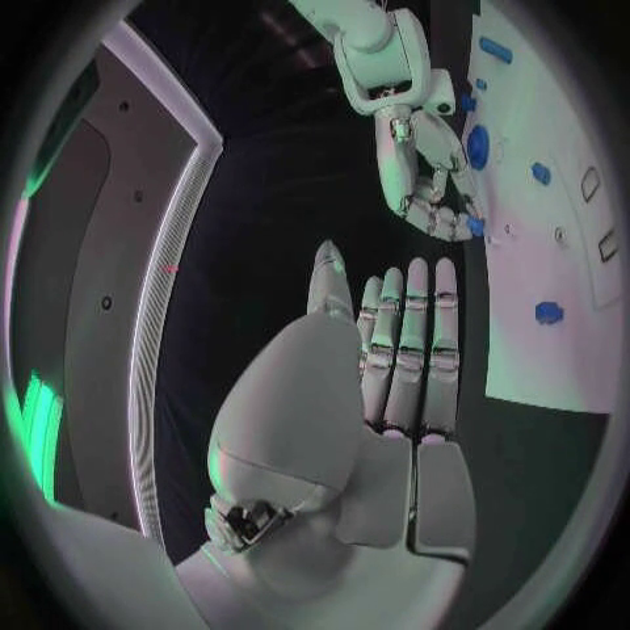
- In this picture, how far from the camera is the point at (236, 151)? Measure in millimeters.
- The depth is 1166 millimeters.
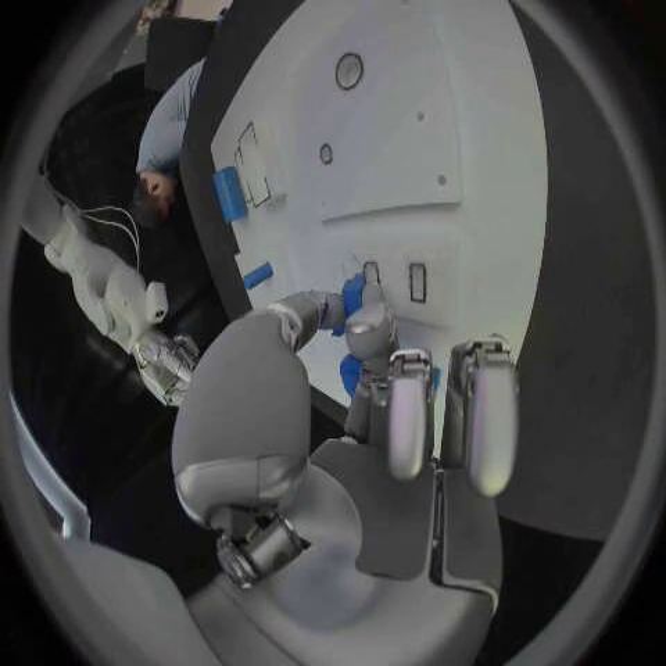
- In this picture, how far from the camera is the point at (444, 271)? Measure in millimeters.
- The depth is 108 millimeters.
